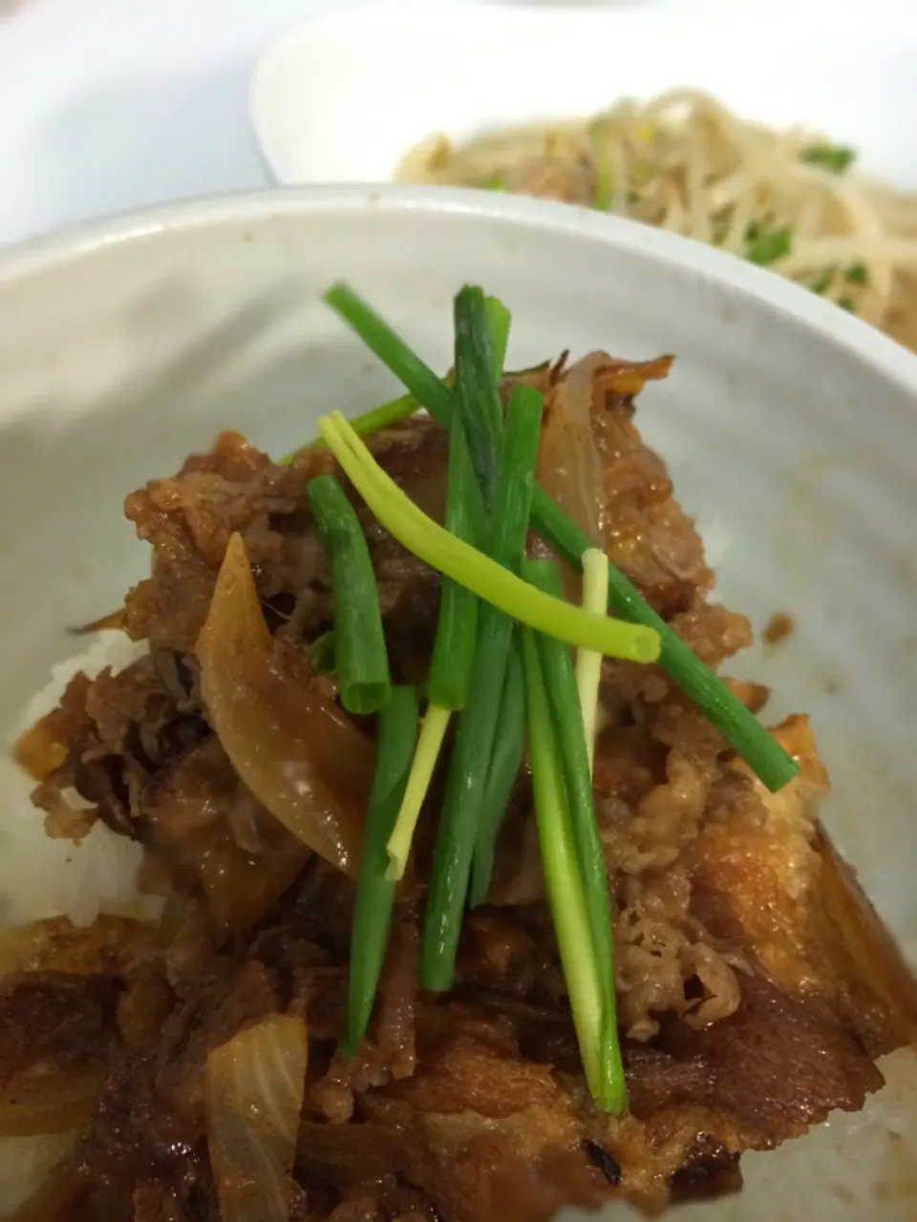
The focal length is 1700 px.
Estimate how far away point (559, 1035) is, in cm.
14.5
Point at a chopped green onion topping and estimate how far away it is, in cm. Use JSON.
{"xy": [379, 859], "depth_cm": 13.9}
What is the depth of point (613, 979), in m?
0.141
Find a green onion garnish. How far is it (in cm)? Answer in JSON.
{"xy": [479, 699], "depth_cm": 14.1}
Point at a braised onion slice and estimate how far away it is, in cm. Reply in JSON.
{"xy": [280, 723], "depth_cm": 14.4}
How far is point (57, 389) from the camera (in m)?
0.175
